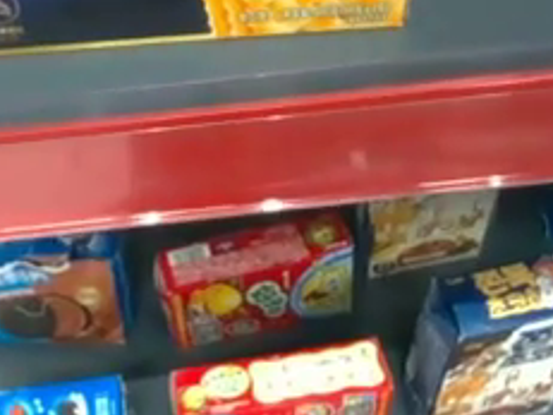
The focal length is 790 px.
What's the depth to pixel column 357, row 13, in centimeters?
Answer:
Its depth is about 27.5 cm.
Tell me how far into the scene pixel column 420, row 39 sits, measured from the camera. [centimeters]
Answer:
The depth is 27.7 cm.
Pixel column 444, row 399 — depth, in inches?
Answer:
Approximately 21.7 in.
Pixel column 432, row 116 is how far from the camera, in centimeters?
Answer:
I'd say 27.5 cm.
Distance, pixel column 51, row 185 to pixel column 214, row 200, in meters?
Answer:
I'd say 0.057 m.
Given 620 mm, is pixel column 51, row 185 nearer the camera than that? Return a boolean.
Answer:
true
